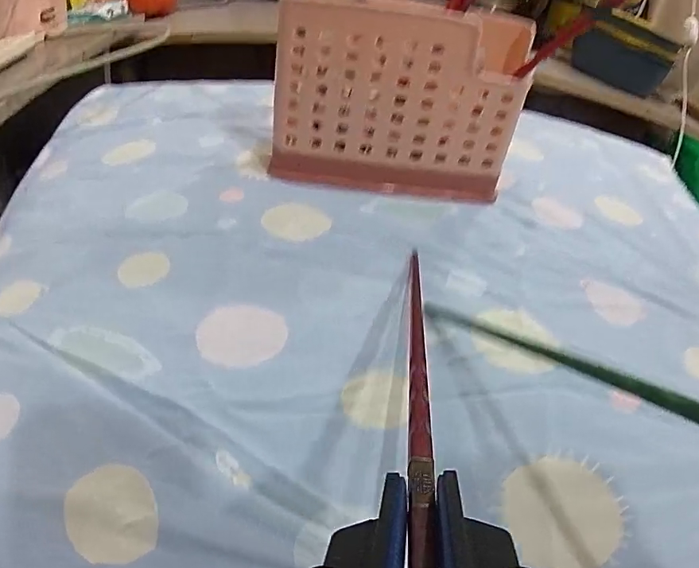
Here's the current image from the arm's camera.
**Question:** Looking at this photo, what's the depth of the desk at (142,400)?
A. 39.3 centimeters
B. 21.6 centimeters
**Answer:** B

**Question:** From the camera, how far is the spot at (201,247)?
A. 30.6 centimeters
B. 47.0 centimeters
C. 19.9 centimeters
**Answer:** A

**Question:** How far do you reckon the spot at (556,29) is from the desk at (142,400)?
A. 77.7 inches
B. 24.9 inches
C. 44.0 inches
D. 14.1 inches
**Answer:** C

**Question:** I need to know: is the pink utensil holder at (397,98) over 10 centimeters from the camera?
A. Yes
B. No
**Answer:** A

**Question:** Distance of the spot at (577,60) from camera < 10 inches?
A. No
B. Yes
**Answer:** A

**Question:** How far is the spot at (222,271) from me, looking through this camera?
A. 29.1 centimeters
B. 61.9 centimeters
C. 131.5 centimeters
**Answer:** A

